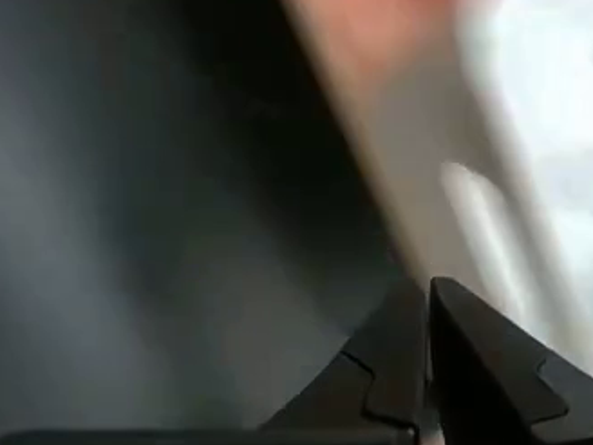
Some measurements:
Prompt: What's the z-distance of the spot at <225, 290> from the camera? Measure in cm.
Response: 31.9 cm

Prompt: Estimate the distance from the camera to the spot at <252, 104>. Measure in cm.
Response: 31.8 cm

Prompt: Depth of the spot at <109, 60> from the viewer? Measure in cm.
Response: 30.4 cm

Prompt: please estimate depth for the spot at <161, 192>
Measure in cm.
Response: 31.1 cm

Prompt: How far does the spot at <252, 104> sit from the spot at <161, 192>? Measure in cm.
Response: 6.5 cm

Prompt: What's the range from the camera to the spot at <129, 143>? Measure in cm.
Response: 30.7 cm

